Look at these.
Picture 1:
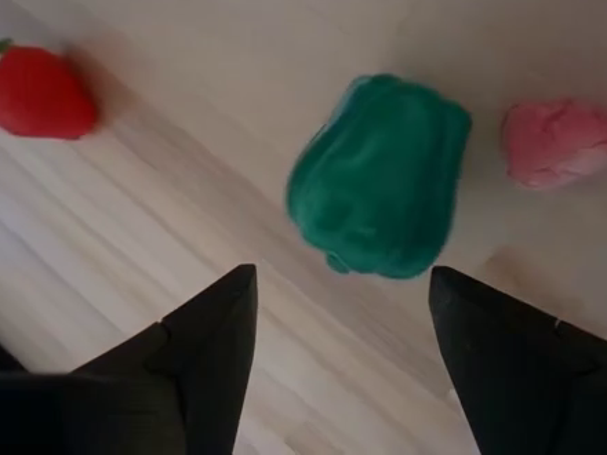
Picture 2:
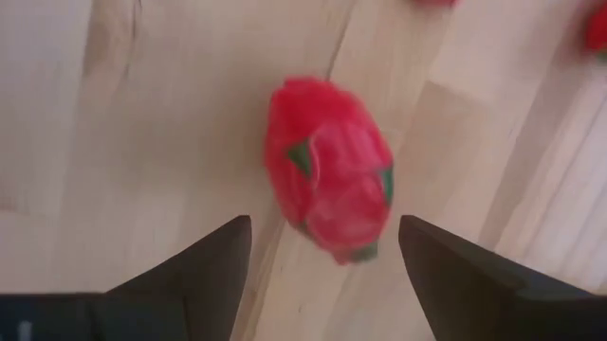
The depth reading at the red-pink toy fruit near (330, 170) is 9.9 cm.
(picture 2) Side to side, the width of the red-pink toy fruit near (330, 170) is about 4.4 cm.
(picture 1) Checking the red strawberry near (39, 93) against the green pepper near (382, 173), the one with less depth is the green pepper.
